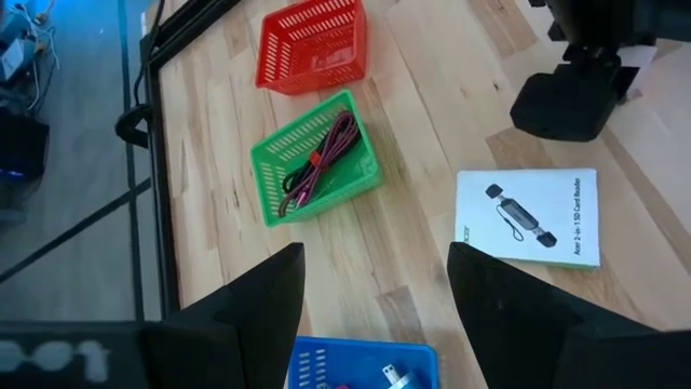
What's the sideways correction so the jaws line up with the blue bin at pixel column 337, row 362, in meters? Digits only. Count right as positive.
-0.023

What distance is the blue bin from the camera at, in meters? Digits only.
0.384

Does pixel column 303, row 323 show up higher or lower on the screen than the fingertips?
lower

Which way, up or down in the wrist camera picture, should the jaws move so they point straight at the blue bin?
down

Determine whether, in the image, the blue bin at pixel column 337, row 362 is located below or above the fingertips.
below

